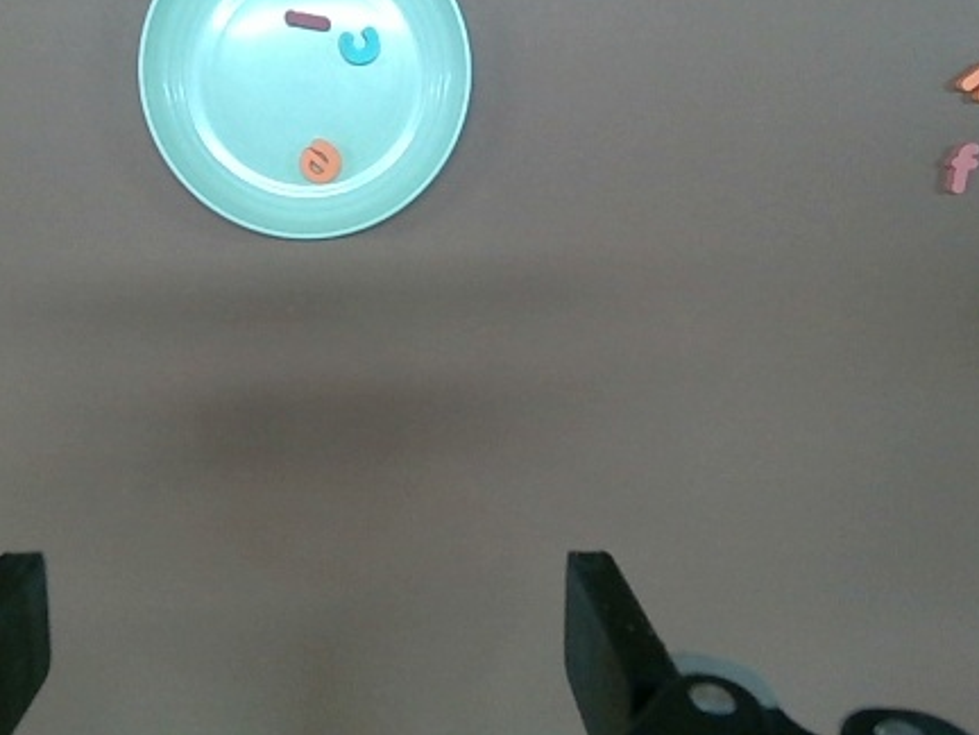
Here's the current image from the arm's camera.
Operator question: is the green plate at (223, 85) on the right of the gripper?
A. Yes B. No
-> B
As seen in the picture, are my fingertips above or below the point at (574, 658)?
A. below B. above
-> B
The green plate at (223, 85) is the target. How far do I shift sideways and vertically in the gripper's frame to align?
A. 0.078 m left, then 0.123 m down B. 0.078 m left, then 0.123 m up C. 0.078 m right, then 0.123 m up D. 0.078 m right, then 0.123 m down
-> B
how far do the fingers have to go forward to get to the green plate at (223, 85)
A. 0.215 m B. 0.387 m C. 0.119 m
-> B
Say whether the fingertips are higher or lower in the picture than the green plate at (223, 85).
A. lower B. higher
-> A
